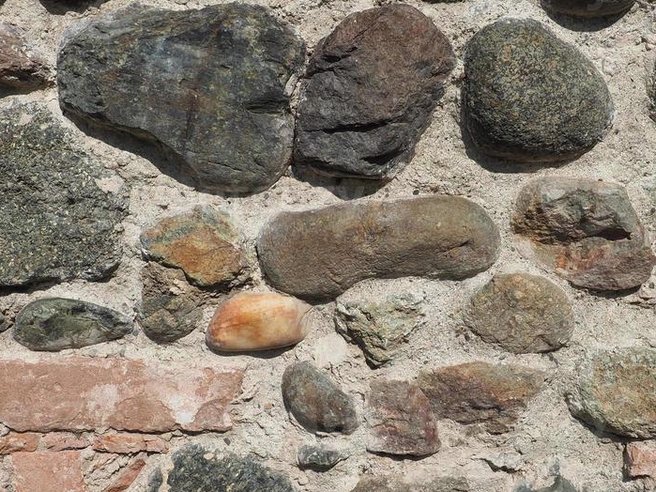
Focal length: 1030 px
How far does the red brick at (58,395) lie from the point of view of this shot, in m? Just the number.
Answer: 0.773
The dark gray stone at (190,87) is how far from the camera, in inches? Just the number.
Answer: 28.8
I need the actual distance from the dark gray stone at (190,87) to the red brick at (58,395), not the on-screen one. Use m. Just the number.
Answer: 0.251
